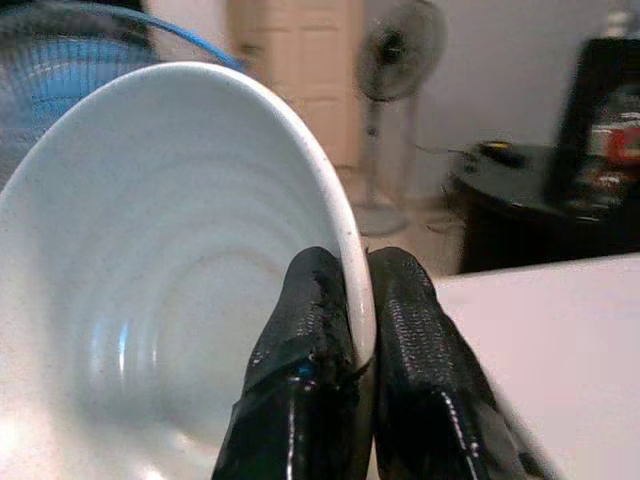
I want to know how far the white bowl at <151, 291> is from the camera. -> 14.4 cm.
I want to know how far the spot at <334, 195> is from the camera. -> 7.7 cm.
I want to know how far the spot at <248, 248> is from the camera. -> 13.1 cm.
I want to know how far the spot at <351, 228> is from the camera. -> 7.7 cm.
